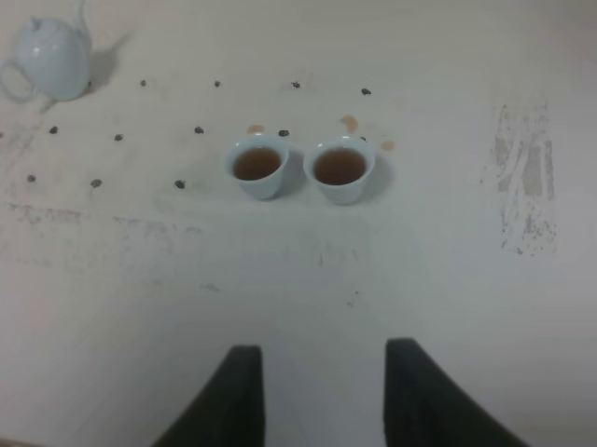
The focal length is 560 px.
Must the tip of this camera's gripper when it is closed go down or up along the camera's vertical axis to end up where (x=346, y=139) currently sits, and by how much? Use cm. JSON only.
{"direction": "up", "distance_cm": 10.3}

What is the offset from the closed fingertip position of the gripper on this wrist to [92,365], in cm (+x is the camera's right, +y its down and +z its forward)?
(-4.3, -0.5, -1.4)

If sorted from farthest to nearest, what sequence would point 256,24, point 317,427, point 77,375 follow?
1. point 256,24
2. point 317,427
3. point 77,375

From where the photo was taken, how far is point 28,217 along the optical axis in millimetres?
525

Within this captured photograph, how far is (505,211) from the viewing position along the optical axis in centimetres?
44.4

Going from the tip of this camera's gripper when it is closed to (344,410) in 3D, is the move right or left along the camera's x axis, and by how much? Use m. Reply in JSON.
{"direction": "right", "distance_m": 0.026}

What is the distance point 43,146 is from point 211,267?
0.858ft

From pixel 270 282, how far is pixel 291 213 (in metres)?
0.070

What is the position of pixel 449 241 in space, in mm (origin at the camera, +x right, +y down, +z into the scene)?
(118, 11, 435)

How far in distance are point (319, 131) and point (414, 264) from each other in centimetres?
17.6

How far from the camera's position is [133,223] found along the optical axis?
49.9cm

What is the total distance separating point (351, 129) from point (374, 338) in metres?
0.219

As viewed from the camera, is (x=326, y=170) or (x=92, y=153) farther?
(x=92, y=153)

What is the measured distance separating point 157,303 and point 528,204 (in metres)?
0.302

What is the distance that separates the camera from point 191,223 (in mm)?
489

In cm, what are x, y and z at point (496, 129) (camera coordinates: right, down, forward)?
(17.7, -8.6, 50.1)

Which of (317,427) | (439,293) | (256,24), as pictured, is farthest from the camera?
(256,24)

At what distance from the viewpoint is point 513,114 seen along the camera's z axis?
51.1cm

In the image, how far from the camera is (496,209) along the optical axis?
447mm

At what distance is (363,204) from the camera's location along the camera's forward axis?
471 millimetres

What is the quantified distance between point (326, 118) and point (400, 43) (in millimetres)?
134

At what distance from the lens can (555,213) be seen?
436 millimetres

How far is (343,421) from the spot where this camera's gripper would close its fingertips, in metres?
0.259

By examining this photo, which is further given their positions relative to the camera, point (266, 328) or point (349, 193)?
point (349, 193)

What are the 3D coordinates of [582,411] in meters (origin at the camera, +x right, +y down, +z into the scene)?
(0.049, 0.031, 0.096)

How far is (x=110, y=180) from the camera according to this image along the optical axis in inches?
21.23

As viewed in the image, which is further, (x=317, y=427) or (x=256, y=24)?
(x=256, y=24)
